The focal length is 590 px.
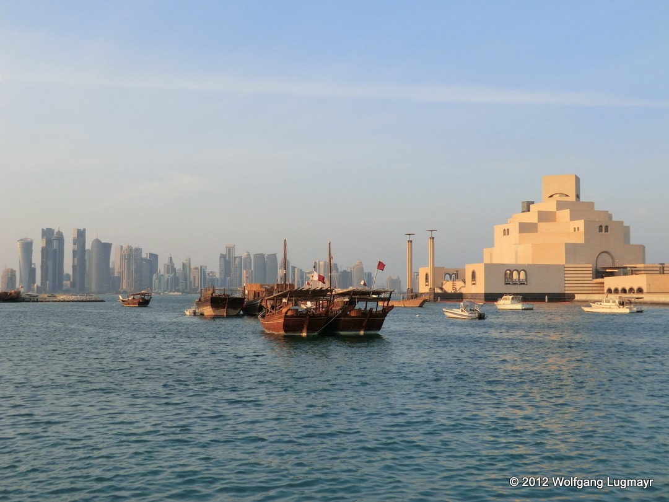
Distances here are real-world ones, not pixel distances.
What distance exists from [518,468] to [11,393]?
78.0 feet

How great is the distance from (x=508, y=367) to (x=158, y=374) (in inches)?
859

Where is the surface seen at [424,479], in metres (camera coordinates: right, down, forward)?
(2.39, 6.11, 15.62)

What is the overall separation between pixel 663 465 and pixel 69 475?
1676 centimetres

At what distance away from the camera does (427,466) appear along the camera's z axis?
16.7 metres

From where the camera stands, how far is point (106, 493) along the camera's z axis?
48.1 ft

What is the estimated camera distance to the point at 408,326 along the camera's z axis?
7988 cm

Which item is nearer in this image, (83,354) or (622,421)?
(622,421)

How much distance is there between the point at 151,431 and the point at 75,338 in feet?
158

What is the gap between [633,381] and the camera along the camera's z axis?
104 ft

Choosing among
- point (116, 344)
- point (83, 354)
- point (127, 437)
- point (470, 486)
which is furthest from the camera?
point (116, 344)

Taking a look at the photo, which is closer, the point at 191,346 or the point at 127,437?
the point at 127,437

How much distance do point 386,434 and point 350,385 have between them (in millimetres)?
10472

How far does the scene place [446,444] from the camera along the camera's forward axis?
18.9 metres

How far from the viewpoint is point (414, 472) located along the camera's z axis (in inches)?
639

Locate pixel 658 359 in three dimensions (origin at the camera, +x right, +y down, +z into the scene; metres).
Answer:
(23.21, 7.75, 41.97)

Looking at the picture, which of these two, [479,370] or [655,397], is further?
[479,370]

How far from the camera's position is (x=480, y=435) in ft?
65.7

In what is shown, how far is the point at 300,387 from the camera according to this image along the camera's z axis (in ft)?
97.5

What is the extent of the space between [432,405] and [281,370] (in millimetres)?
13388

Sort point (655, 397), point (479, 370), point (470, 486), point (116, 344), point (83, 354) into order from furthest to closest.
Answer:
point (116, 344) > point (83, 354) > point (479, 370) > point (655, 397) > point (470, 486)

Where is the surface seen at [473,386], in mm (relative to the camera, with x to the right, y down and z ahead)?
(7178, 6986, 30203)

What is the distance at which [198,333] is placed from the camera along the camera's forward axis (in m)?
70.2
